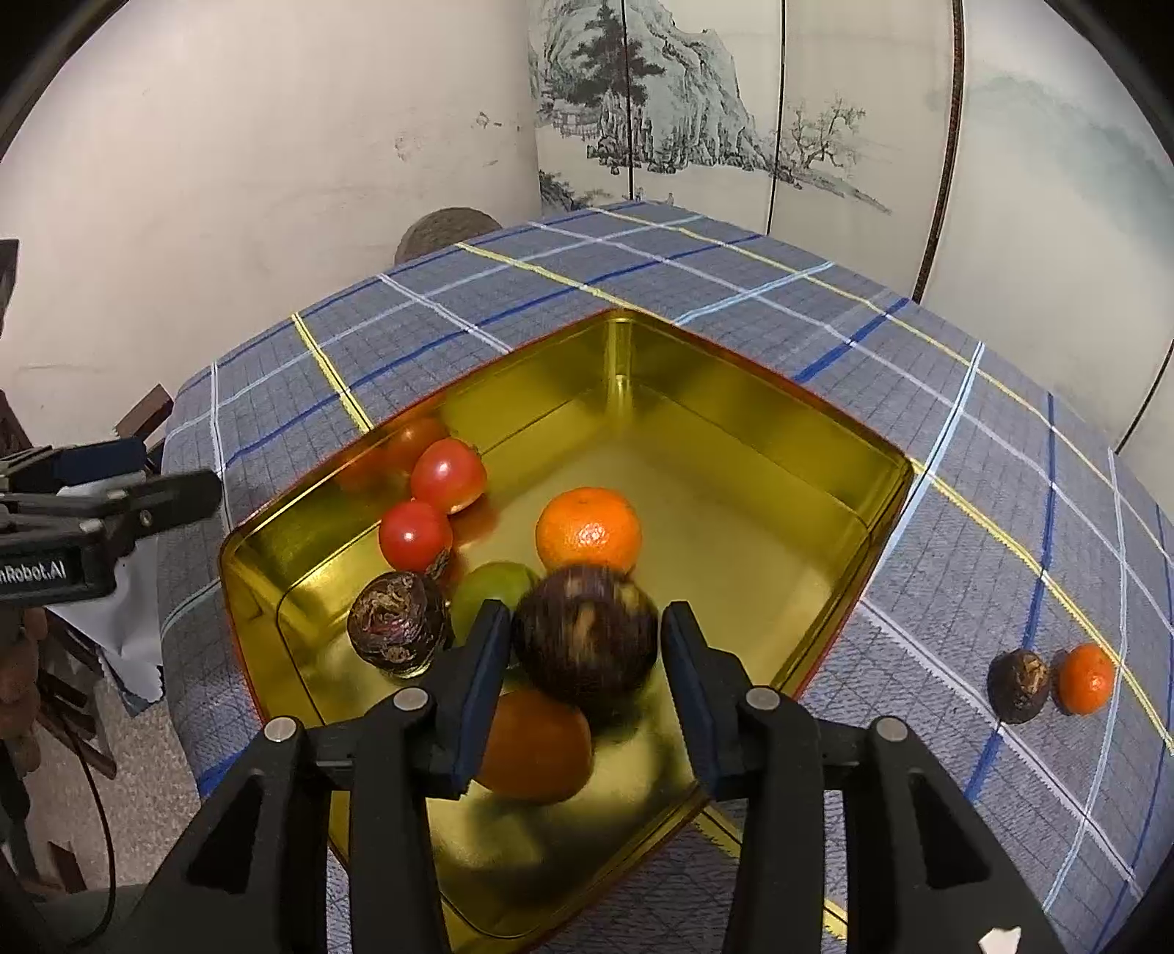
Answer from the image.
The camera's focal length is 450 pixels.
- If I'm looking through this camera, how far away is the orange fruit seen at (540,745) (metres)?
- approximately 0.110 metres
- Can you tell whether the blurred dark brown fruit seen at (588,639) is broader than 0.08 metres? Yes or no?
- no
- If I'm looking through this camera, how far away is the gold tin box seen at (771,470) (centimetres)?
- approximately 21.3 centimetres
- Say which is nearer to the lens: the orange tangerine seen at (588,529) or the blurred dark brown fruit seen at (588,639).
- the blurred dark brown fruit
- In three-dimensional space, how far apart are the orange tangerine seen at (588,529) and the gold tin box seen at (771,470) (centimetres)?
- approximately 11.1 centimetres
